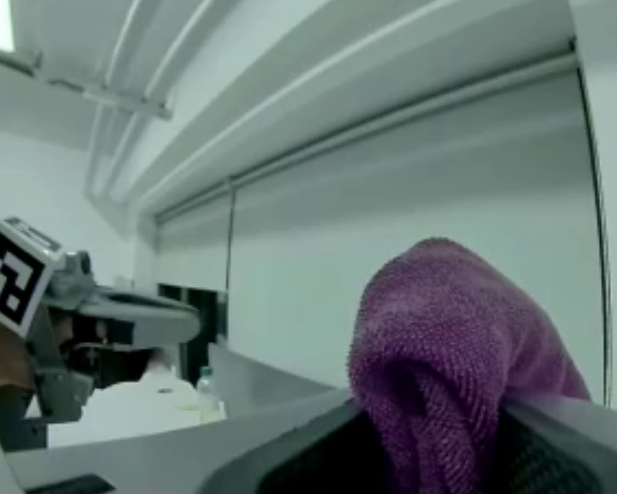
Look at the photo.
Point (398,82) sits 82.5 centimetres from the camera.
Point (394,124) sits 95.9 centimetres from the camera.
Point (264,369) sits 95.9 centimetres from the camera.
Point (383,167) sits 100.0 centimetres from the camera.
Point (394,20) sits 77.4 centimetres from the camera.
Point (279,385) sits 89.3 centimetres from the camera.
